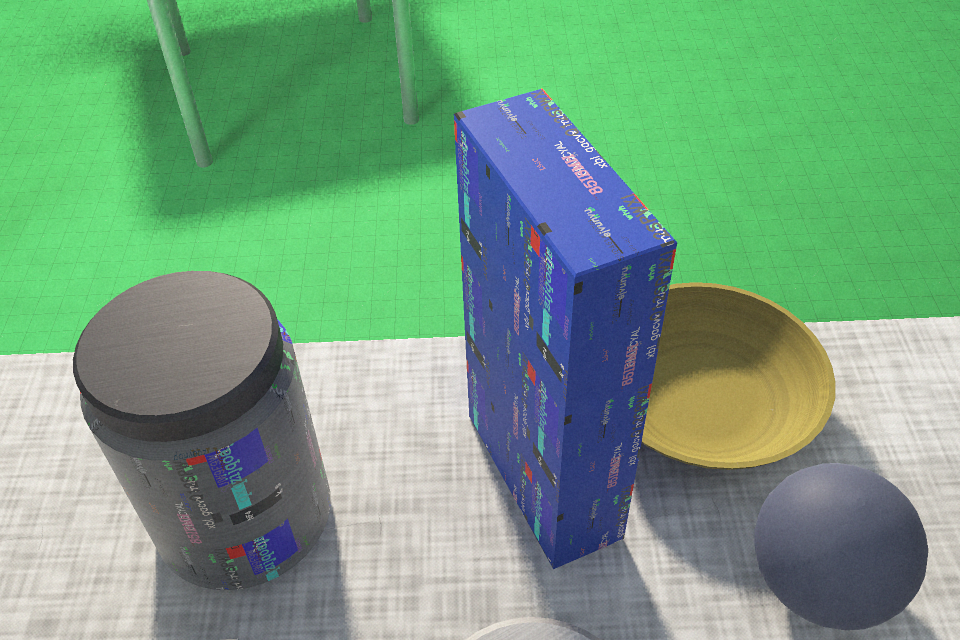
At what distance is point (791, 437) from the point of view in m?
0.45

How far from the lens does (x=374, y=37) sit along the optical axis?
1.94 metres

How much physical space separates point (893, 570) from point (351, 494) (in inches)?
9.31

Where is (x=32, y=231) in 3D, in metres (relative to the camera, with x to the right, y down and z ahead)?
(-0.741, -0.147, 1.561)

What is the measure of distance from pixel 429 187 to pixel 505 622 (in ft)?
4.25

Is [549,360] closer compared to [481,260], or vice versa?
[549,360]

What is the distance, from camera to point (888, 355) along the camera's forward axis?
0.50 m

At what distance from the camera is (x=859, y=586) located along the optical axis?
35.6 centimetres

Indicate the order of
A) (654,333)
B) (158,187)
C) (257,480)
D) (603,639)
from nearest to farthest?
1. (654,333)
2. (257,480)
3. (603,639)
4. (158,187)

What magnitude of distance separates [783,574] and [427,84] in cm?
157.1

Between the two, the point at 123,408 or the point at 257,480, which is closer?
the point at 123,408

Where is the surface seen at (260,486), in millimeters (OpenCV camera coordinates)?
(-85, 65, 367)

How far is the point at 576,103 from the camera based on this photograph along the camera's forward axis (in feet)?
5.81

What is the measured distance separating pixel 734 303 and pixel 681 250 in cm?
102.2

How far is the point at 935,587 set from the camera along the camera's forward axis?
0.41 meters

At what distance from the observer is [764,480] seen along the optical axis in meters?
0.45

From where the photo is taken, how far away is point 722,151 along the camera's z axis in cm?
166.4
